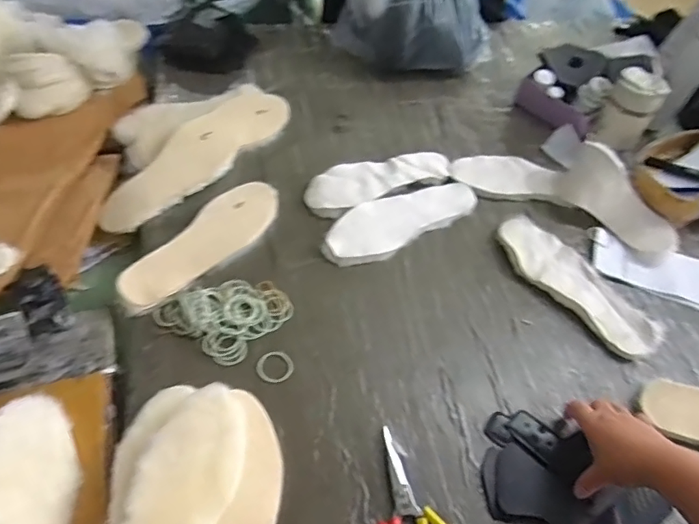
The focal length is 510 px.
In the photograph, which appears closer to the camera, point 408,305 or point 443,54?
point 408,305

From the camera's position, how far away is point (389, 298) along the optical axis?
72.8 cm

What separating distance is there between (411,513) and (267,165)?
1.867ft

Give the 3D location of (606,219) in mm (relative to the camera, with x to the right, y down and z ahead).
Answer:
(420, -70, 824)

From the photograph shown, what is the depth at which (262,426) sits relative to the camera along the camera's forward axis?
56.9 centimetres

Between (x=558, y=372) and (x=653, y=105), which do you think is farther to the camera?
(x=653, y=105)

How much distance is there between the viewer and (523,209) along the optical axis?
2.777 ft

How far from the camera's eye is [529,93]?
3.259 feet

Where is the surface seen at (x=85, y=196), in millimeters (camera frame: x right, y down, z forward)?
(-388, -96, 754)

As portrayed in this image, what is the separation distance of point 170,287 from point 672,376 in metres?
0.692

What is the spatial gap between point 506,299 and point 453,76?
0.571 metres

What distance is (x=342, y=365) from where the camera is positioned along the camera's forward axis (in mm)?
658

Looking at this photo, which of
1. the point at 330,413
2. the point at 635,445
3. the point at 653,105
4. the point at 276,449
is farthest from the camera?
the point at 653,105

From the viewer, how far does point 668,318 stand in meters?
0.746

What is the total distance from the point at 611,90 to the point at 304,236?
2.028 ft

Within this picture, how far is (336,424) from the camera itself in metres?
0.612

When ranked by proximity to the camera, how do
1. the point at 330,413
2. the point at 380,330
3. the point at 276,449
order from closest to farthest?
the point at 276,449
the point at 330,413
the point at 380,330

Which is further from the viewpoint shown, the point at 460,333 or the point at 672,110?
the point at 672,110

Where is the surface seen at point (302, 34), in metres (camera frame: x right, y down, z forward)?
(-0.102, -0.497, 1.109)

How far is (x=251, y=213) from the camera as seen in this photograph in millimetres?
779

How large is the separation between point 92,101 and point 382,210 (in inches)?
22.03

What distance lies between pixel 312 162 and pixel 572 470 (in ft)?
1.940

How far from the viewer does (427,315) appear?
721mm
